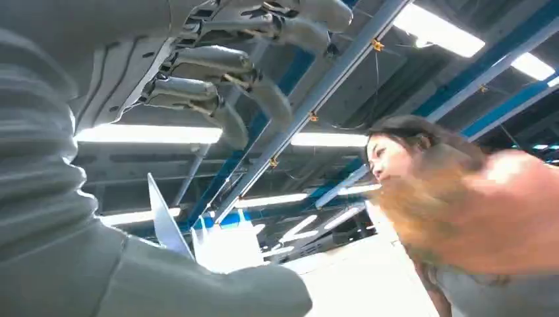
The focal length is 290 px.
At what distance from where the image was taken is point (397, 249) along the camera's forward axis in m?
0.369
